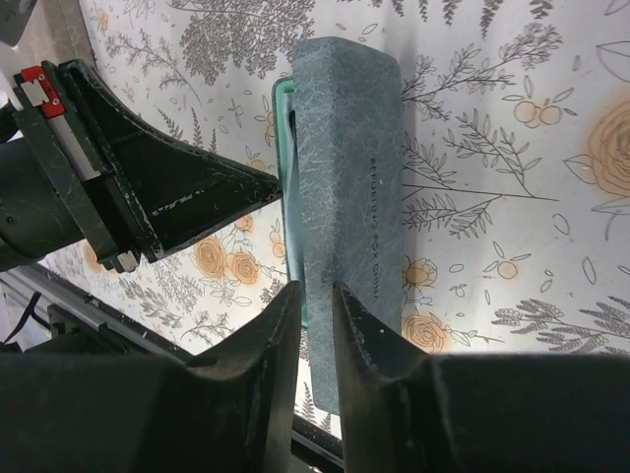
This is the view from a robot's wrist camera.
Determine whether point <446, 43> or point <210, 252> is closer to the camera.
point <446, 43>

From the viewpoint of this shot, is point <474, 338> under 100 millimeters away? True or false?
false

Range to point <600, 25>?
153 millimeters

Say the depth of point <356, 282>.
165 millimeters

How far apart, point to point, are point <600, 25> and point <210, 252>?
286 millimeters

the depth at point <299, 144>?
147 millimeters

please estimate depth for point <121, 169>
185 millimeters

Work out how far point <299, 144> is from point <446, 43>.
99 millimeters

